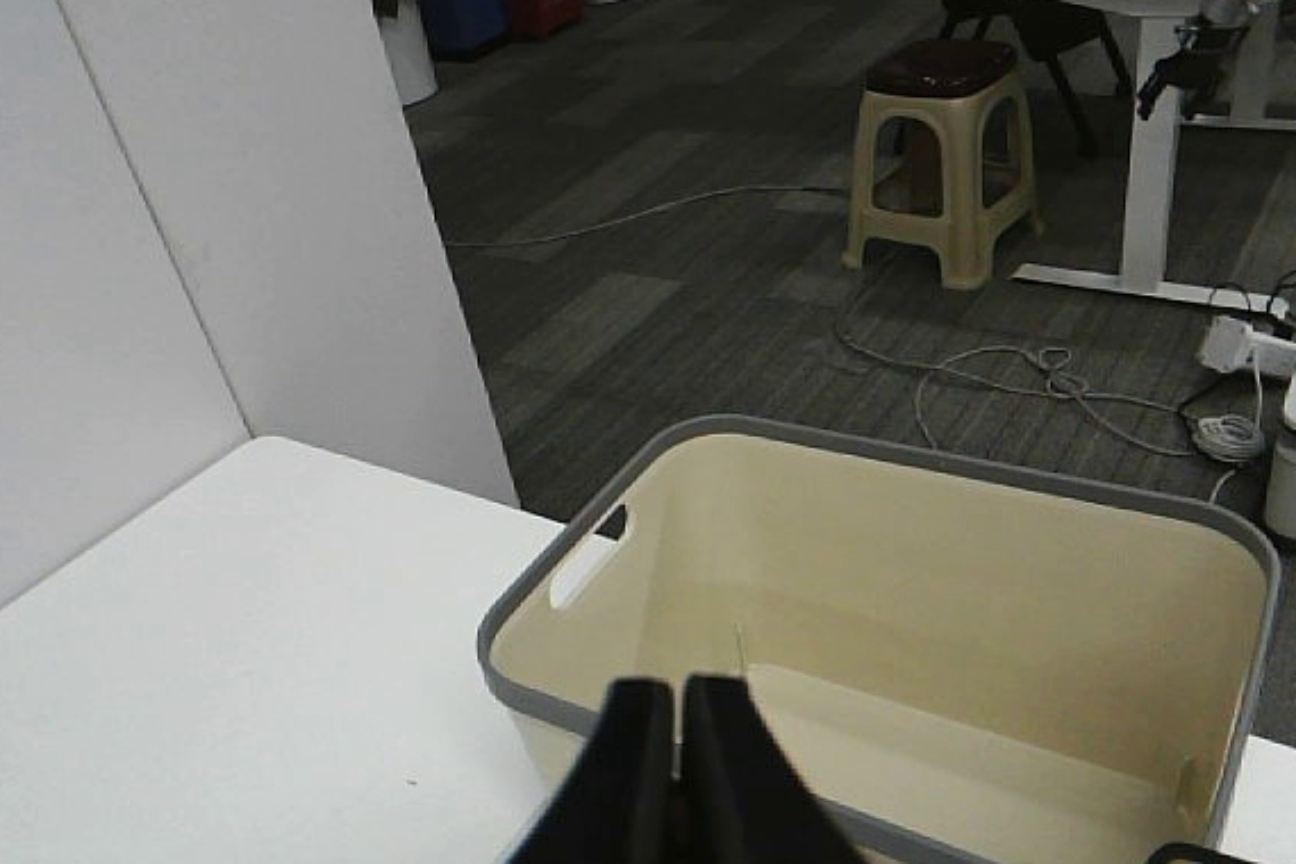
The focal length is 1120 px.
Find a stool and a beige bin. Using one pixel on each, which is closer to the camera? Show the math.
Stool: at (940, 153), depth ≈ 277.2 cm
Beige bin: at (972, 583), depth ≈ 68.5 cm
Comparison: 68.5 < 277.2
Closer to the camera: beige bin
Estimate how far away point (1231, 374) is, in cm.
226.5
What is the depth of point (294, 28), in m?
1.218
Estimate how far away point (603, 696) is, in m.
0.692
